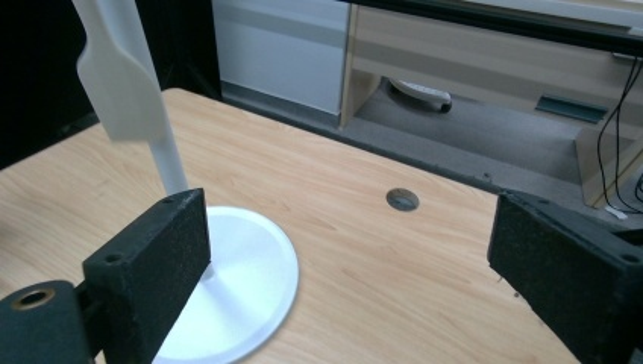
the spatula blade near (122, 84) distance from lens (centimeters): 20.1
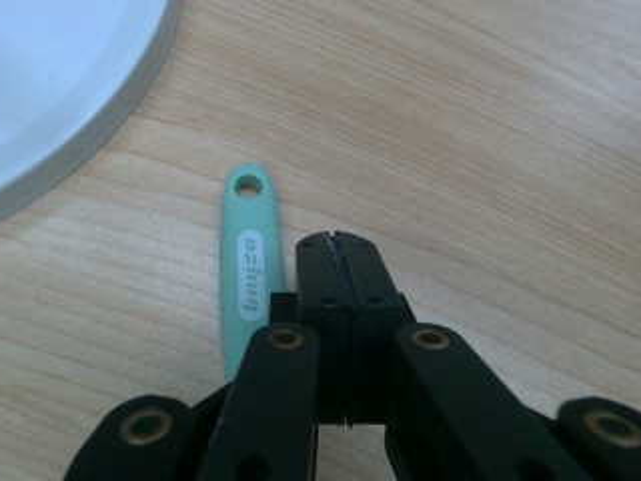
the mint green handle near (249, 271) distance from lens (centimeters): 11.5
